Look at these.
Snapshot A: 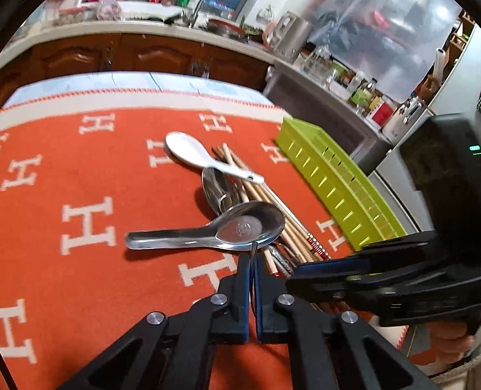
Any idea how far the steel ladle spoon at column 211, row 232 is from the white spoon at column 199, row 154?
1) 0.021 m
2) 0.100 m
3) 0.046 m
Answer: 2)
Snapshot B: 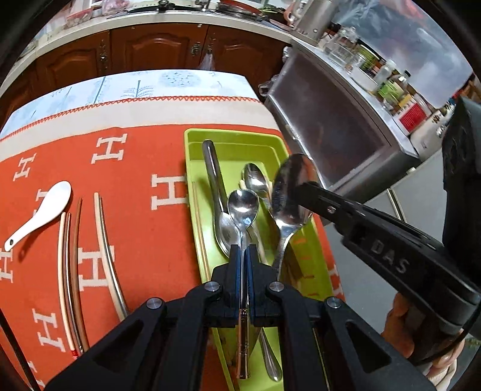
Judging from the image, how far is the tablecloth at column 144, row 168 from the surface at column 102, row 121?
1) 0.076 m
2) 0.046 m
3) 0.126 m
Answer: 3)
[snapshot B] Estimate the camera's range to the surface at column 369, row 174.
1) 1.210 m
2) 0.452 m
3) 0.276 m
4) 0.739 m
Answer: 2)
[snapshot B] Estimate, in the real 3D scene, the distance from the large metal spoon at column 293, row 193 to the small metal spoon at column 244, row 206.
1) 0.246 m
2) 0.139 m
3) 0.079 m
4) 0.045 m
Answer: 4)
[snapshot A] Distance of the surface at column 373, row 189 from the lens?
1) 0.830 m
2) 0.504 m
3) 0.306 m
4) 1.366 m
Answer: 3)
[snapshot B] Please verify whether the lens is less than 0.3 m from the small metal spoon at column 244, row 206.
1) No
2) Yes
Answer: 2)
